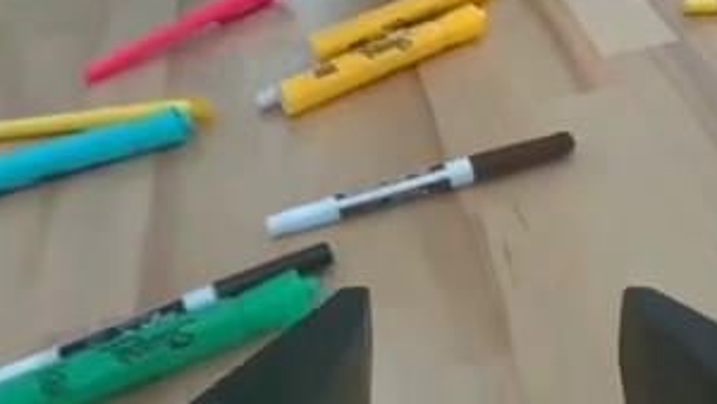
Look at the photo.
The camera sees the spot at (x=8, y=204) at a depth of 39.0 cm.
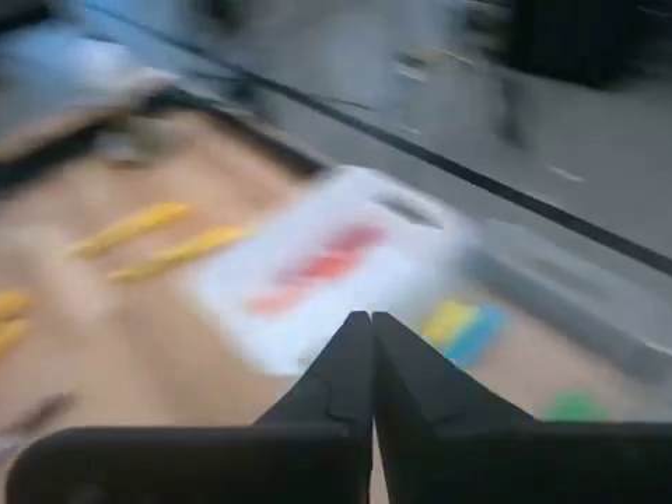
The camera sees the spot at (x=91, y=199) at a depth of 57.3 cm.
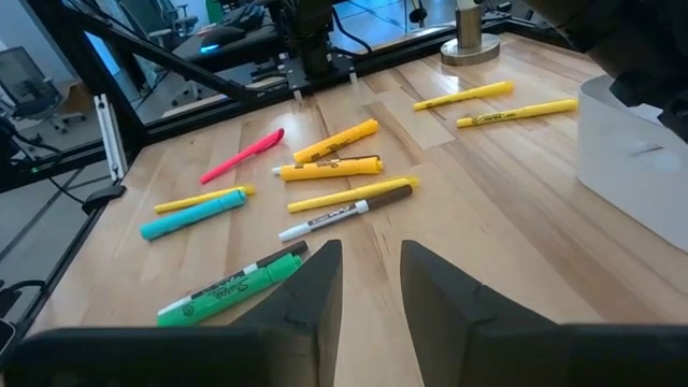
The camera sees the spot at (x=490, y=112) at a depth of 43.5 cm.
